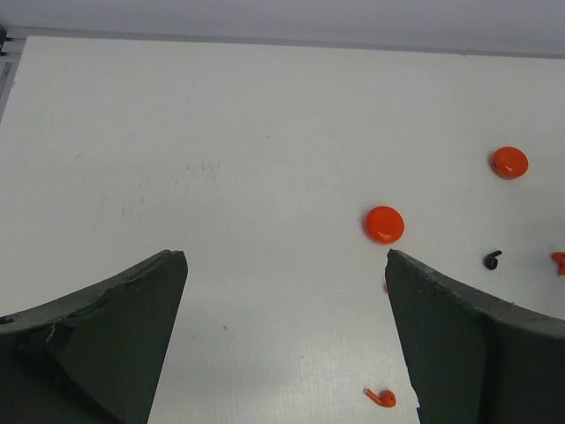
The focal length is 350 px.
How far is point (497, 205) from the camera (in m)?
0.476
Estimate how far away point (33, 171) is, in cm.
42.4
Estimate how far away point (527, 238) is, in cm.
46.1
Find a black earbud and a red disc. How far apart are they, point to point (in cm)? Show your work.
Black earbud: at (489, 261), depth ≈ 43.5 cm
Red disc: at (383, 221), depth ≈ 42.8 cm
Difference in the image plane ≈ 14.6 cm
Depth difference = 43.5 - 42.8 = 0.7 cm
Distance = √(difference in the image plane² + depth difference²) = √(14.6² + 0.7²) = 14.6 cm
